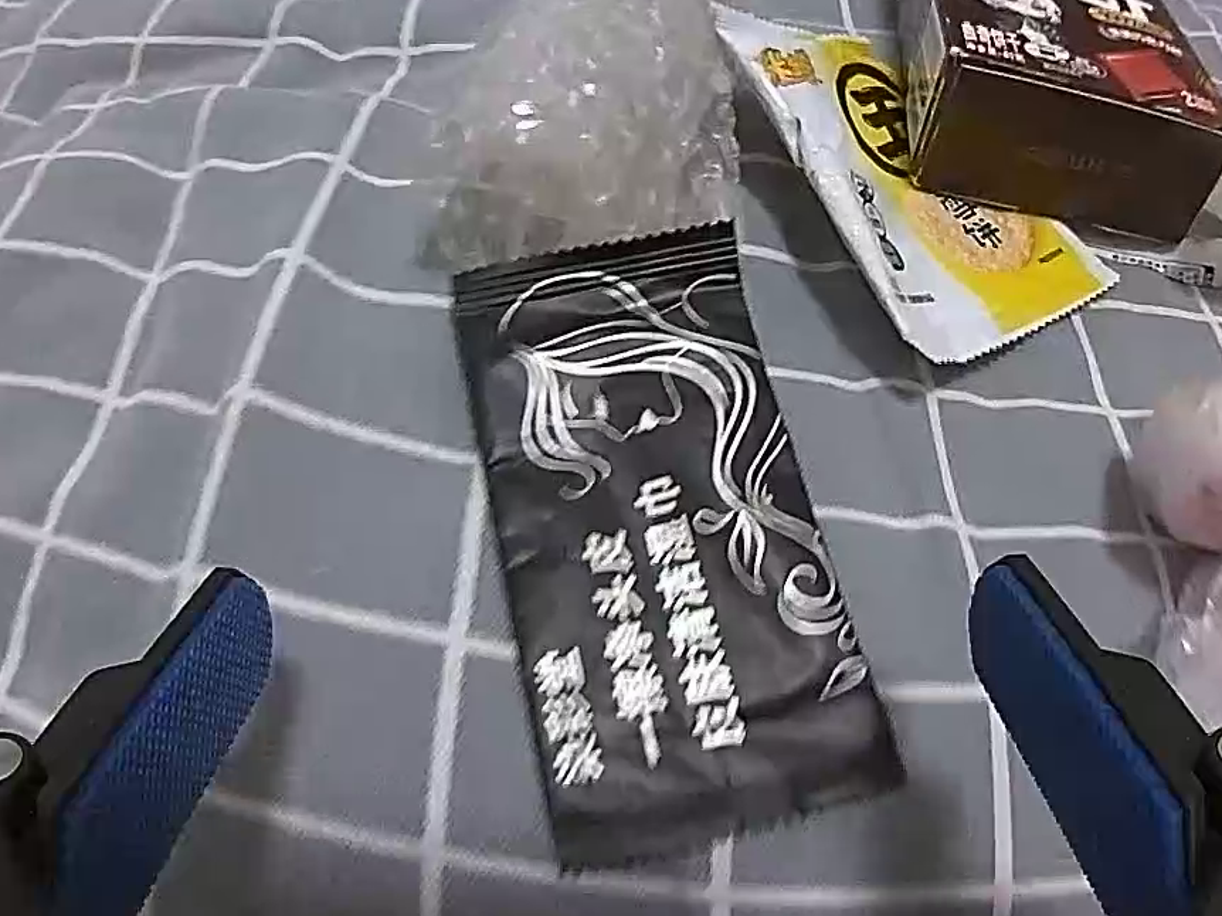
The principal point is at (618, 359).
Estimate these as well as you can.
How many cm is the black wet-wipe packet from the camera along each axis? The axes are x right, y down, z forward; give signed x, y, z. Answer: (1.4, 6.0, 13.9)
